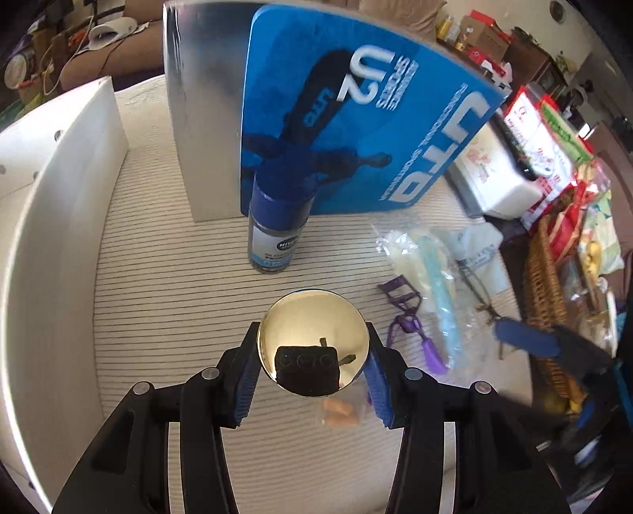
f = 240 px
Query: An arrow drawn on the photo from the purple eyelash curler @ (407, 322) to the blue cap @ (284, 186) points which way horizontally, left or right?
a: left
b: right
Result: a
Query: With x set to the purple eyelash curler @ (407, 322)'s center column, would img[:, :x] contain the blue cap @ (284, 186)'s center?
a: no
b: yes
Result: b
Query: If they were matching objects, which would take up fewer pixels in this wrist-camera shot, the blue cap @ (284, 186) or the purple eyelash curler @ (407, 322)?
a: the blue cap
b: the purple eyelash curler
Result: b
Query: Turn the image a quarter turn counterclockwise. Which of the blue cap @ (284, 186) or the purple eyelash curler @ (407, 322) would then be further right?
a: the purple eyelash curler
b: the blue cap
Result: a
